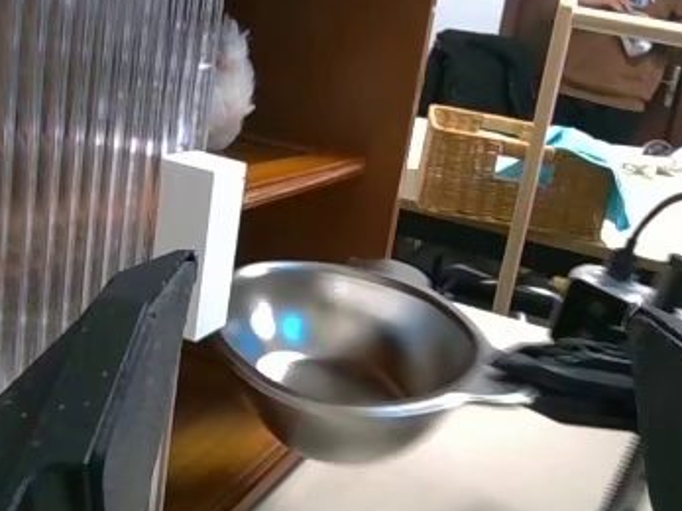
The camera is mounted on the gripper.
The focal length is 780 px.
(1) Which one is less deep in the scene, the surface at (386, 254) or the surface at (215, 282)?
Solution: the surface at (215, 282)
(2) Camera-to-surface at (454, 205) range?
Solution: 43.3 inches
(3) I need to know if the surface at (576, 325) is closer than 40 inches to the camera. Return a boolean.
Solution: true
(4) Give me the range from the camera to the surface at (354, 329).
Solution: 16.3 inches
